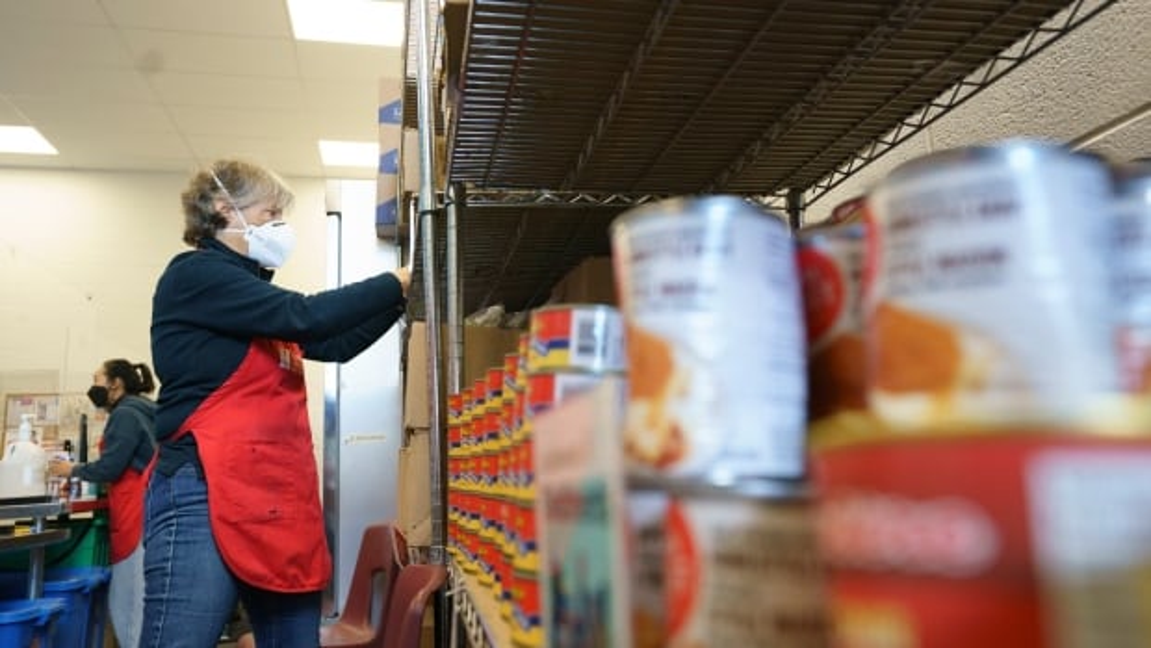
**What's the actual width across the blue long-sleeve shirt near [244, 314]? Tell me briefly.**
I'd put it at 0.53 m.

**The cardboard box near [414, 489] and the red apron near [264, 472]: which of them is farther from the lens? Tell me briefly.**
That would be the cardboard box.

